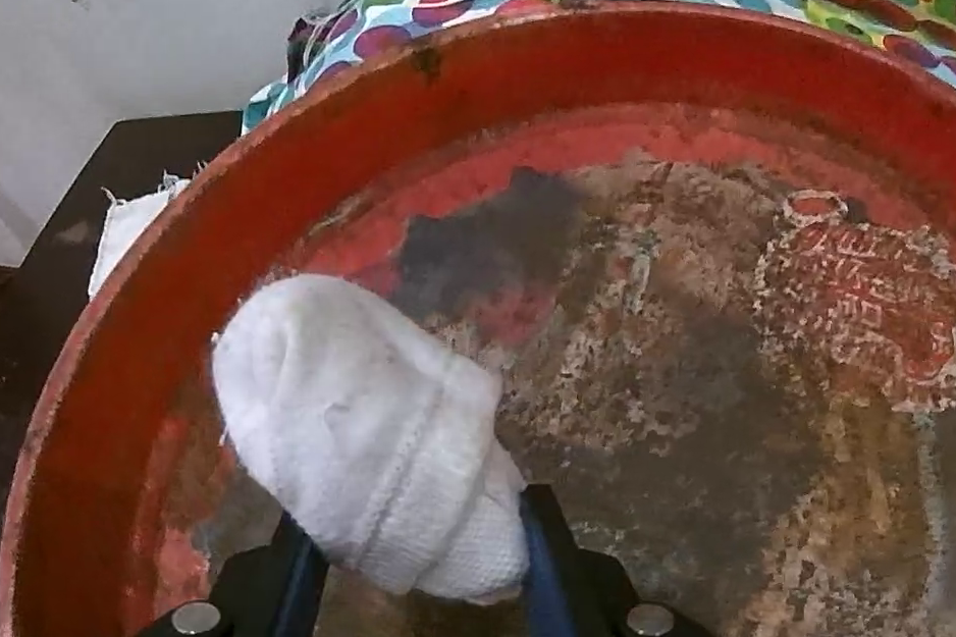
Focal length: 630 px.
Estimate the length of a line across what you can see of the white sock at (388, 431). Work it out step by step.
True size ≈ 4.1 cm
Edges: (314, 542), (446, 345)
Size in pixels = √((446 - 314)² + (542 - 345)²) = 237 px
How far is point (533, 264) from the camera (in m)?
0.18
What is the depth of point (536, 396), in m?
0.16
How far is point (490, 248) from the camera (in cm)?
18.4
